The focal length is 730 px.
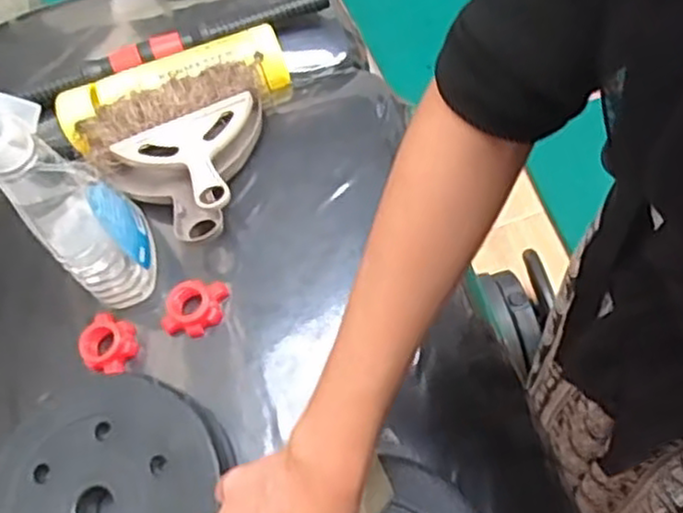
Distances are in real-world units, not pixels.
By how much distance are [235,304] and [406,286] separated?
0.861ft

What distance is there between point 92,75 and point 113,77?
36 millimetres

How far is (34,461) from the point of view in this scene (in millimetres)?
569

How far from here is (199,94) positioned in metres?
0.668

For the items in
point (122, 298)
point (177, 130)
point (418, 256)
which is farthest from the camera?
point (177, 130)

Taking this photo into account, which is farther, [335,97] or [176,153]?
[335,97]

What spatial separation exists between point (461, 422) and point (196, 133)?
0.350 m

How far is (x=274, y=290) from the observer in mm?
613

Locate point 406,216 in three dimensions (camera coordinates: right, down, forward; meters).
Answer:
(0.033, -0.020, 0.361)

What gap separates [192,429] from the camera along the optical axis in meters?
0.550

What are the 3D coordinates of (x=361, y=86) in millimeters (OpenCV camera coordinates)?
(23, -179, 754)

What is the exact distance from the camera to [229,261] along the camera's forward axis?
64.8cm

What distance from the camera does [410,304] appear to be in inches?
14.65

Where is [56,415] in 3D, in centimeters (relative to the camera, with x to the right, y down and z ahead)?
(-20.9, 11.6, 58.1)

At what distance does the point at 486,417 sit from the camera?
672 mm

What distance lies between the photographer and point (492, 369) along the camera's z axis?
689 millimetres

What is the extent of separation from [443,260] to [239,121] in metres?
0.358

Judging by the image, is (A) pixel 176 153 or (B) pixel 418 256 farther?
(A) pixel 176 153

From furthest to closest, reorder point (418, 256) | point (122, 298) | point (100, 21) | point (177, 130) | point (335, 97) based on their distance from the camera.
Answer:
1. point (100, 21)
2. point (335, 97)
3. point (177, 130)
4. point (122, 298)
5. point (418, 256)

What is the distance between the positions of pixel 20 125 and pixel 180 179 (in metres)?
0.217

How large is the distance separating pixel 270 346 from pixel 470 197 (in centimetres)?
28.2

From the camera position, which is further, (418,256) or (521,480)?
(521,480)

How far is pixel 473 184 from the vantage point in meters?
0.352
